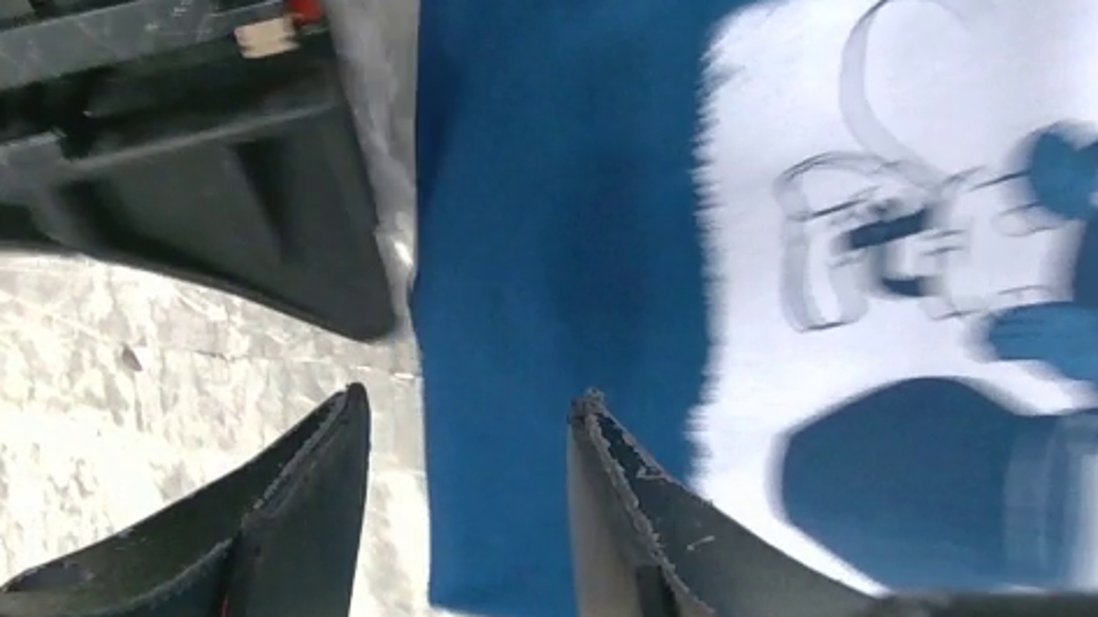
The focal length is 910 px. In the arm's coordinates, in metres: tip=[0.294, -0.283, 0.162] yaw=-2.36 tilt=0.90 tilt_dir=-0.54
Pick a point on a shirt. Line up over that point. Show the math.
Shirt: pixel (576, 142)
Where the gripper would land: (605, 365)
Offset right in the image: about -0.010 m
Offset up in the image: about 0.065 m
Image right, in the arm's axes = (cos(yaw), sin(yaw)) = (cos(-2.36), sin(-2.36)) = (-0.710, -0.704)
Image up, in the arm's axes = (-sin(yaw), cos(yaw)) = (0.704, -0.710)
Move = offset right * image right + offset up * image up = -0.010 * (-0.710, -0.704) + 0.065 * (0.704, -0.710) = (0.053, -0.039) m
Goal = tip + move = (0.294, -0.283) + (0.053, -0.039) = (0.347, -0.322) m
Length of the move = sqrt(0.053^2 + (-0.039)^2) = 0.066 m
Already lined up (within 0.02 m)? 0.066 >= 0.02, so no
